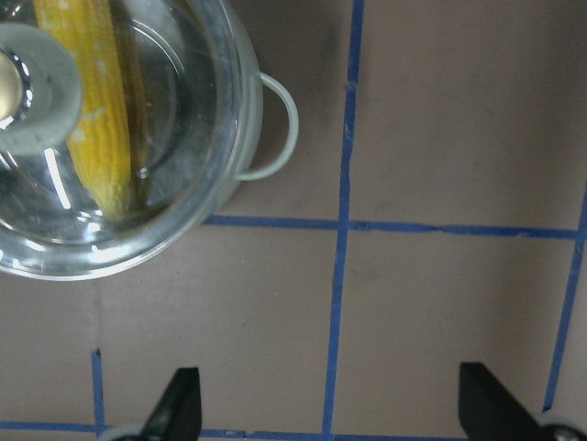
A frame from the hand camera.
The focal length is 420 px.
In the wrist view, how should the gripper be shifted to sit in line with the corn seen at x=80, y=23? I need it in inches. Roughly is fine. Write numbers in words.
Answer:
Six inches left; seven inches up.
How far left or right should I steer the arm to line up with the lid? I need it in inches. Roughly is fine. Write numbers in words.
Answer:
Six inches left.
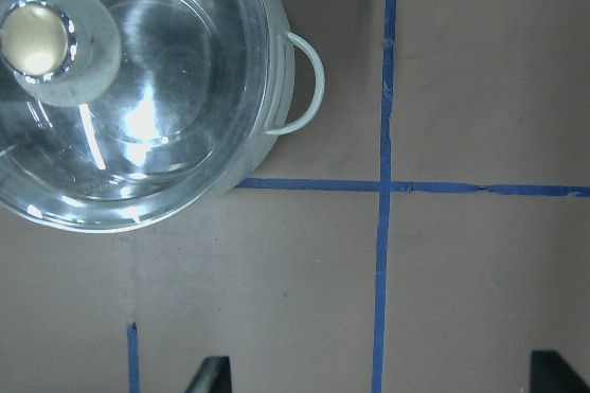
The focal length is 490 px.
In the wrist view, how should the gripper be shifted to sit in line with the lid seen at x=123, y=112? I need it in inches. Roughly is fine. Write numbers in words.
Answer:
Seven inches left; four inches up.
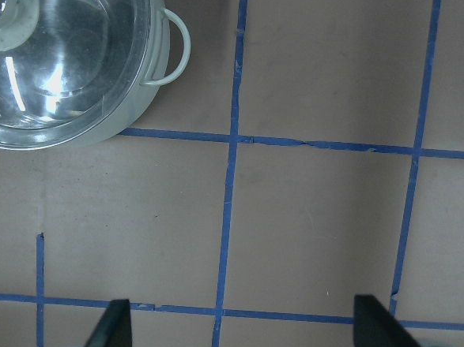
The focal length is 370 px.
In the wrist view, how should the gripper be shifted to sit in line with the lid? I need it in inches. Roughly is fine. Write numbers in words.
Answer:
Seven inches left; six inches up.
